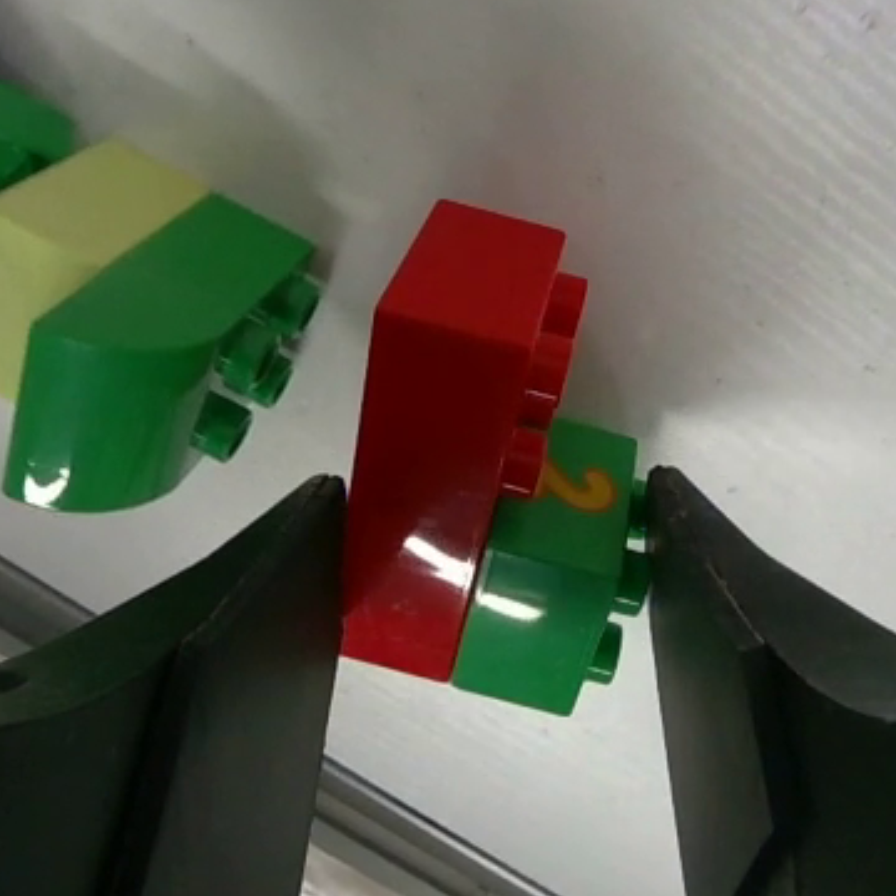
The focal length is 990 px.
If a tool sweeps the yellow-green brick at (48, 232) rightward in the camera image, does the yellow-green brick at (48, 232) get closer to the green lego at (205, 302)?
yes
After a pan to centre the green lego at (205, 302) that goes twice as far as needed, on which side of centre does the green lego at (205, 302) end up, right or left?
right
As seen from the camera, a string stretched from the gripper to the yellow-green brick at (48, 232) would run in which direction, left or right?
left
